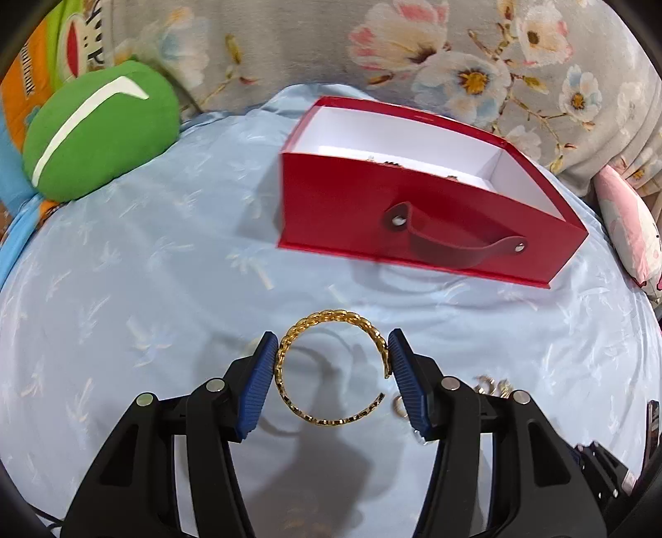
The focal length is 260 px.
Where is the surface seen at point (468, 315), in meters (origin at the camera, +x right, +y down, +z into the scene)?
(0.119, 0.041, 0.197)

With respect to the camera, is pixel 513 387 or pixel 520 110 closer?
pixel 513 387

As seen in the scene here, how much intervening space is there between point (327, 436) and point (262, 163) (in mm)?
330

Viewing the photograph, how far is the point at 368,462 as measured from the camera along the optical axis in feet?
0.39

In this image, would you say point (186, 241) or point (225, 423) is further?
point (186, 241)

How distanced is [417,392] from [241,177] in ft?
1.03

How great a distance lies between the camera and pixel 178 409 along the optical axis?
0.07 metres

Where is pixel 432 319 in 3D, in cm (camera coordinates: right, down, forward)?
(8.2, 4.1, 19.2)

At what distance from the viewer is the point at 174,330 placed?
0.530 ft

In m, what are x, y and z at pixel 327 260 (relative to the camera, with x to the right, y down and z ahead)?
(-0.003, -0.007, 0.225)

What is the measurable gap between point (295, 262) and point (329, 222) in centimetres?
4.6

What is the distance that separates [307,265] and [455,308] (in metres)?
0.13

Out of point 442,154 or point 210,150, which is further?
point 442,154

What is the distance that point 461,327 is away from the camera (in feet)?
0.62

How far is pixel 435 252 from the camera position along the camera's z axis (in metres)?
0.17

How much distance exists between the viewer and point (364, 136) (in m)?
0.36

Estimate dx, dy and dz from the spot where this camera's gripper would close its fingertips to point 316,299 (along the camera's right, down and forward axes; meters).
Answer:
(-0.011, -0.011, 0.066)

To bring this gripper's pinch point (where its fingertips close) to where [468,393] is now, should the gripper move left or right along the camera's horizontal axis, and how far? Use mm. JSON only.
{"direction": "right", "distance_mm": 45}

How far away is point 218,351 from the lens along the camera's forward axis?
157mm

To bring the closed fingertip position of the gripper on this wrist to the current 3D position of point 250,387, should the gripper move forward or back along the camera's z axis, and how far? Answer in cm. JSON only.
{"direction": "back", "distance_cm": 5.2}

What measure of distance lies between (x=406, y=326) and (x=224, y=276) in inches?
6.00

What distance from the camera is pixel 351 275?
216 millimetres

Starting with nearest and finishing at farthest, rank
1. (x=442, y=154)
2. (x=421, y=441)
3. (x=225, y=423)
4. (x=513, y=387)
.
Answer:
(x=225, y=423) < (x=421, y=441) < (x=513, y=387) < (x=442, y=154)

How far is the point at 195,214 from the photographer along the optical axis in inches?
9.81

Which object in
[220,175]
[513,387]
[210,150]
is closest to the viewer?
[513,387]

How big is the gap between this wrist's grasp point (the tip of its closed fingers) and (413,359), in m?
0.05

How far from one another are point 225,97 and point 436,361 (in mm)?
573
